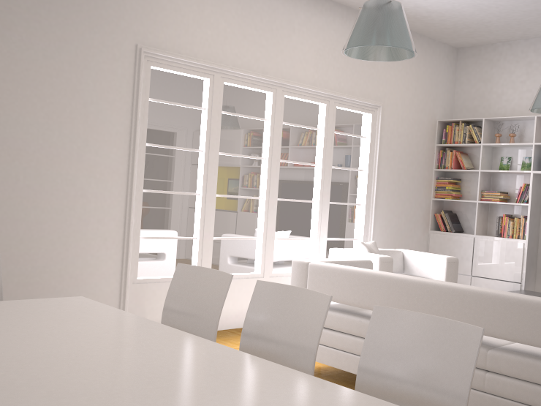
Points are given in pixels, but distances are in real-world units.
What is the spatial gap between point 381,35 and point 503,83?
5.08m

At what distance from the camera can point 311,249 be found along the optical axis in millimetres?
7143

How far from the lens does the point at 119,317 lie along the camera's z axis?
300 centimetres

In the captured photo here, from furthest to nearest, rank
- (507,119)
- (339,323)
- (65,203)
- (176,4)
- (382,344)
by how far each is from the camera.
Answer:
1. (507,119)
2. (176,4)
3. (65,203)
4. (339,323)
5. (382,344)

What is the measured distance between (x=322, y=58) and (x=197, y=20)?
5.49ft

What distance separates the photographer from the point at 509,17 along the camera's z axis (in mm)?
7260

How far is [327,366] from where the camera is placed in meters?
5.16

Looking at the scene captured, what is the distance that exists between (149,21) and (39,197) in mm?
1772

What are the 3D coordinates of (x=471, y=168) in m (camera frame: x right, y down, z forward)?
(2.60, -0.44, 8.37)

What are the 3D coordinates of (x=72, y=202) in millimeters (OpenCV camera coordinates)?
(-1579, -6, 5166)

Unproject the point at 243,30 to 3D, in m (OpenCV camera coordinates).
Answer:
(-0.26, -1.66, 6.25)

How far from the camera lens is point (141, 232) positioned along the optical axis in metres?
5.67

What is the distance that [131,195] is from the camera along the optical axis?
5.49 meters

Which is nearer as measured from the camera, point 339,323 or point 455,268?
point 339,323

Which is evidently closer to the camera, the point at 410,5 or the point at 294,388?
the point at 294,388

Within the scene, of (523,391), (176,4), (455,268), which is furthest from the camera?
(455,268)

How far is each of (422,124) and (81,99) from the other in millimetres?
4690

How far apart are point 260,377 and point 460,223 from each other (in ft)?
22.5

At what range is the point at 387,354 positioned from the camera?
2456 mm

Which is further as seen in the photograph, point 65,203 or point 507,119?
point 507,119

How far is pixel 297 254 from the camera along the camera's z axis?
7.00 m

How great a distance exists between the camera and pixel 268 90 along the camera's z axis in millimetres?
6528

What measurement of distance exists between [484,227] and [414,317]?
6.16 meters
